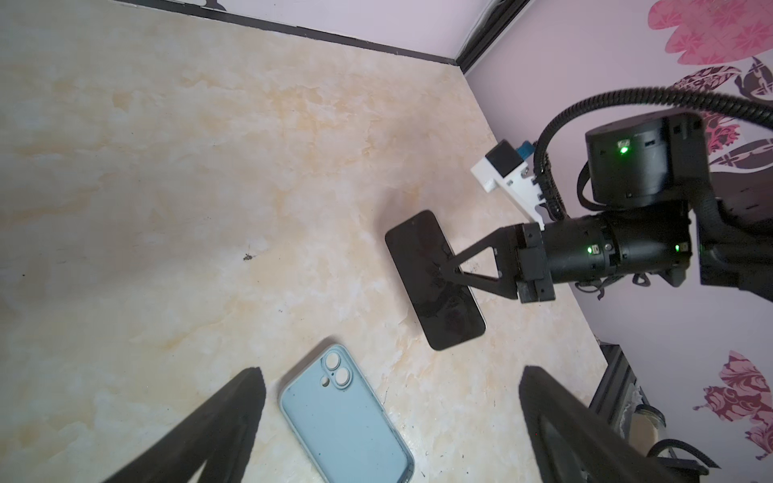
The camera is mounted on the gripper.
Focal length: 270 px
Q: Give the horizontal offset in the image from the fingertips to the pale blue phone case seen at column 347, row 435. Measure in m. Digits only. Count right as positive.
A: -0.041
Q: How far forward, along the gripper's axis, is the pale blue phone case seen at column 347, row 435 from the tips of the jaws? Measure in m. Digits only.
A: 0.089
Q: Give the up/down error between the gripper's forward axis and the pale blue phone case seen at column 347, row 435, measured in the wrist camera view. Measure in m. Digits only. Count down as positive.
A: 0.197
